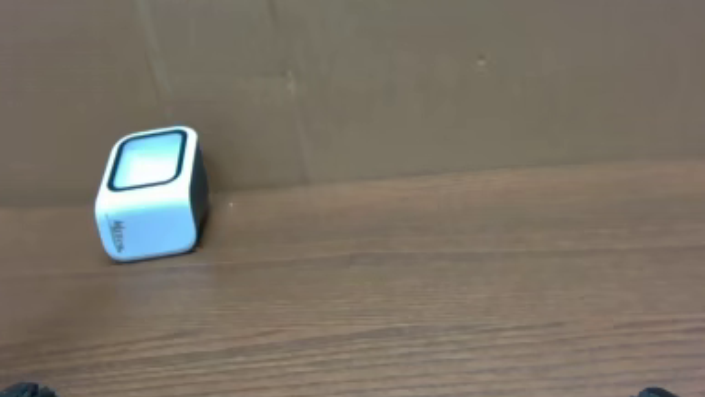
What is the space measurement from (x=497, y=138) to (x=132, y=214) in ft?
1.199

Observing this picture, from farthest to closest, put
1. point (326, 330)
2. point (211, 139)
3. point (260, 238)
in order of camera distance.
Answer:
point (211, 139), point (260, 238), point (326, 330)

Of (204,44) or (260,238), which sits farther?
(204,44)

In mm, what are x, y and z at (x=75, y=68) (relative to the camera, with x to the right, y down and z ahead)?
(-305, -143, 648)

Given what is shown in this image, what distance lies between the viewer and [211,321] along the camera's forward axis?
45.4 cm

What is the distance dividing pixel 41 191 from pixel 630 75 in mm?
677

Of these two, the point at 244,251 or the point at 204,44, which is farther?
the point at 204,44

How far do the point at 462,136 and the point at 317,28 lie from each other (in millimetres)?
184

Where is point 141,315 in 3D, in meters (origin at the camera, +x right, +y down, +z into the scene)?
(-0.169, 0.094, 0.473)

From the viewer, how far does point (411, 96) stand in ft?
1.994

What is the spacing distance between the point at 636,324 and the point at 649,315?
1.3 centimetres

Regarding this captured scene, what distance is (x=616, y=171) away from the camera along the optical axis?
0.588 m

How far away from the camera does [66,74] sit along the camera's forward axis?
65.2 cm

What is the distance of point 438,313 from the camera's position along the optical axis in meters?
0.421

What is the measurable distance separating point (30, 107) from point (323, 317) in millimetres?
465

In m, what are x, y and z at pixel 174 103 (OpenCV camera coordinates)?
(-0.195, -0.104, 0.649)

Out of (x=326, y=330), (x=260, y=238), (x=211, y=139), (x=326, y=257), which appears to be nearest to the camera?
(x=326, y=330)

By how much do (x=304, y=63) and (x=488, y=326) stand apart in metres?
0.337

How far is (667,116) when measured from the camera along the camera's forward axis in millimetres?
580

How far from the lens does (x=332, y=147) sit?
644 millimetres

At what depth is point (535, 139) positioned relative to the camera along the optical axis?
0.609 m

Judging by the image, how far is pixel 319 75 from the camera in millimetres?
613

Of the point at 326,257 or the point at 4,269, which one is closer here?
the point at 326,257
